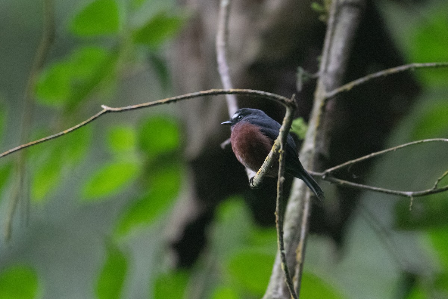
What's the front-to-back distance from the spot at column 257, row 144 to the spot at column 301, row 194, relative to the camera? Measure in cm.
17.4cm behind.
What's the camera's distance to the bird @ column 262, row 142? Measure in cm.
58.4cm, roughly.
depth from camera for the spot at column 304, row 212
Measure in cm.
74.6cm or so.
What distance is the spot at column 301, row 198 from the camera at? Measure in cm.
It's 75.8cm away.
Tell me the distance between the spot at column 304, row 212 and the bird @ column 262, row 142. Measure in cm.
About 18.9cm apart.
